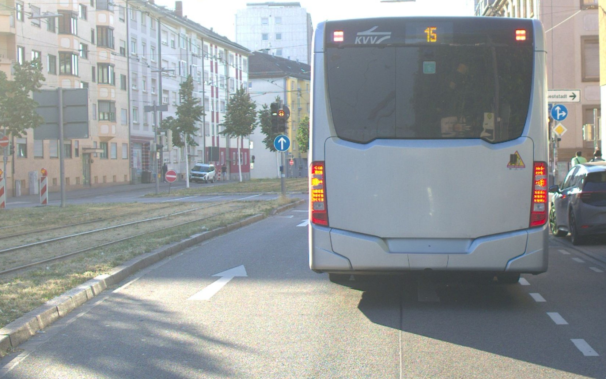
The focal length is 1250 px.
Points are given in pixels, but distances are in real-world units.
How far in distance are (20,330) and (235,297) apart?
4235mm

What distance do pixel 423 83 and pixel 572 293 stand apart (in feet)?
12.6

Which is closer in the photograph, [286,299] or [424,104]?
[424,104]

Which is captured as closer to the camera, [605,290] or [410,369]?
[410,369]

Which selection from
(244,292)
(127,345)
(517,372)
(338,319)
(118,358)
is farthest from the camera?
(244,292)

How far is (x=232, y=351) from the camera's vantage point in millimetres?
10445

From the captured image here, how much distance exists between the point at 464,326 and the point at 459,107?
224 centimetres

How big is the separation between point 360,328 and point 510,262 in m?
1.86

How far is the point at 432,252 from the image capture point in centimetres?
1290

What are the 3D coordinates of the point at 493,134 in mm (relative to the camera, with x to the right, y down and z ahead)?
(1947, -563, 12809)

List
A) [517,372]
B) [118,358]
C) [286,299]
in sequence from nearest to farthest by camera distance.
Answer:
[517,372]
[118,358]
[286,299]

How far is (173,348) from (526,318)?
4000mm

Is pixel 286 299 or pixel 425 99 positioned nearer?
pixel 425 99

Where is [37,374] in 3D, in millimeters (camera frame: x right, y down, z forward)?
(-1951, 1348, 9212)

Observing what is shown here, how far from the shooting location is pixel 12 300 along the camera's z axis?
1316cm

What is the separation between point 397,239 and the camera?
42.4ft

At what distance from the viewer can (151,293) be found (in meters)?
15.2

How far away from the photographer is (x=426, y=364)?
981 cm

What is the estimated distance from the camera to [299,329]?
464 inches

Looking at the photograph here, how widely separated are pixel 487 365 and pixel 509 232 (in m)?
3.25

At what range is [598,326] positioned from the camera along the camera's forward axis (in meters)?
12.1

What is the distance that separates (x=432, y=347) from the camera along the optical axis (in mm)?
10613

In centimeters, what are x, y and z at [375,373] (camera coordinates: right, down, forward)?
(54, 136, 931)
